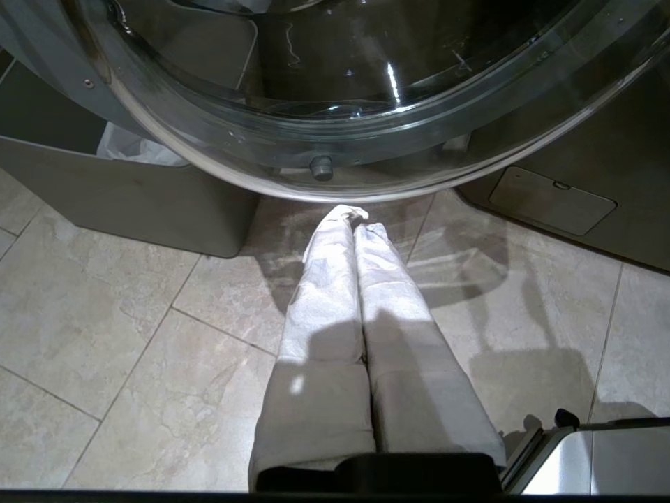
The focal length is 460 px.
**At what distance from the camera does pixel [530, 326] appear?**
About 29.4 in.

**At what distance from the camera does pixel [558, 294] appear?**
About 30.3 in.

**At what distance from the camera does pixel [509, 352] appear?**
About 28.8 in.

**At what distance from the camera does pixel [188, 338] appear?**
About 29.3 in.

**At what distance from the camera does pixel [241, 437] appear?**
About 26.7 in.

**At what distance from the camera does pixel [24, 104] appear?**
About 26.8 in.

